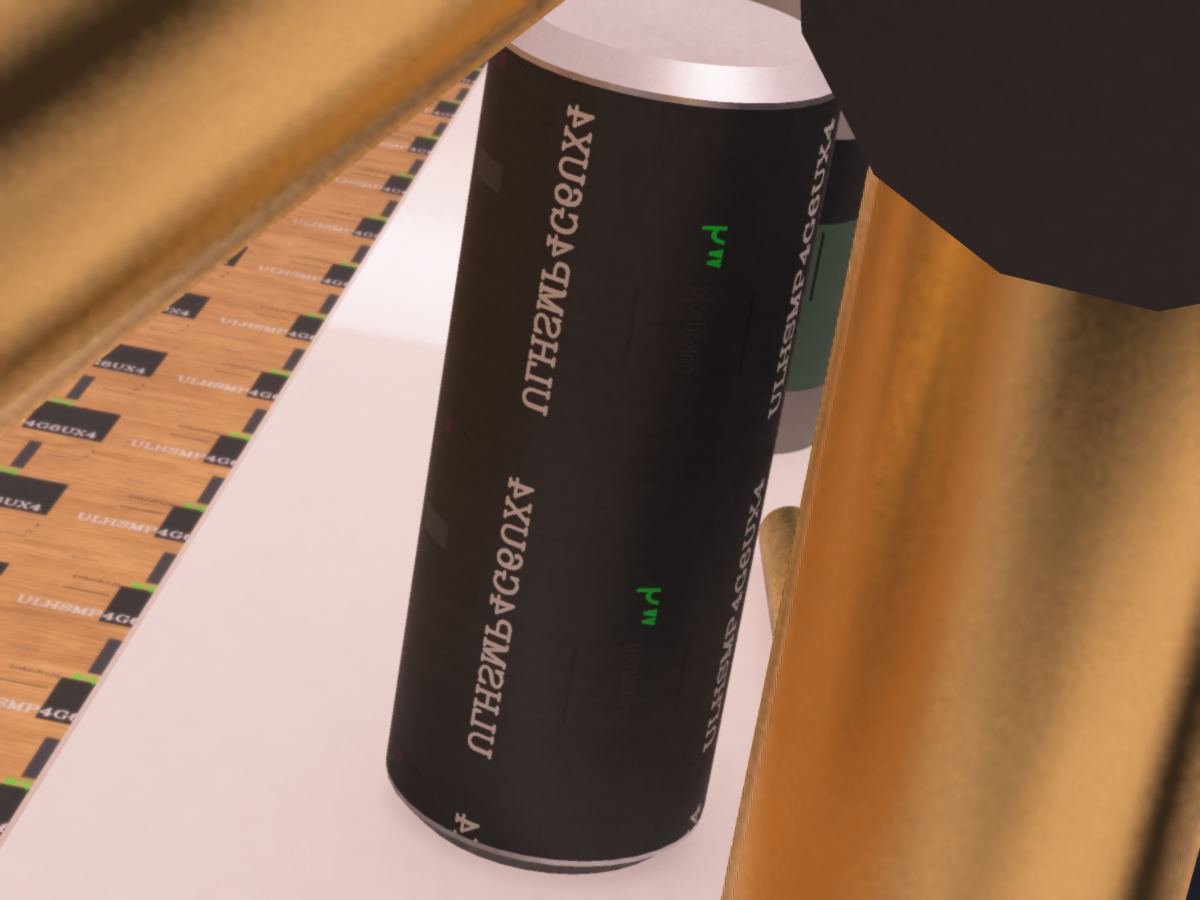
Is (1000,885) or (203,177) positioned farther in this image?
(1000,885)

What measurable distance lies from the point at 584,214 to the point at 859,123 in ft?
0.651

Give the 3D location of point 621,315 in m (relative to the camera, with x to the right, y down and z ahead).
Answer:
(0.003, -0.019, 0.424)

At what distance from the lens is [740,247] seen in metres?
0.424

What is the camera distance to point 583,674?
0.447 metres

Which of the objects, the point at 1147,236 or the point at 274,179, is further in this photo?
the point at 1147,236

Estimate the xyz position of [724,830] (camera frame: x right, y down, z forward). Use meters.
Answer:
(0.021, 0.063, 0.486)

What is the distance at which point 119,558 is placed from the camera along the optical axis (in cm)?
261.2

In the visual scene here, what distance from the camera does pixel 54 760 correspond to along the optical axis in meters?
0.474

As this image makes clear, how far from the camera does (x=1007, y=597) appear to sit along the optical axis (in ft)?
0.797

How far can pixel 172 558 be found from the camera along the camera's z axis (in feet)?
8.624

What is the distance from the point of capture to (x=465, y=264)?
0.441 meters

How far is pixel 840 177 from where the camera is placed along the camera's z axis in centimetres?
61.6

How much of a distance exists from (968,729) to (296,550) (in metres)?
0.323

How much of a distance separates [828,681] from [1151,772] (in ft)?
0.094

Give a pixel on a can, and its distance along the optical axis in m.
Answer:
(607,425), 0.431 m

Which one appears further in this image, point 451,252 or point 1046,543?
point 451,252

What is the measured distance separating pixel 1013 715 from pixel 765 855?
0.104ft
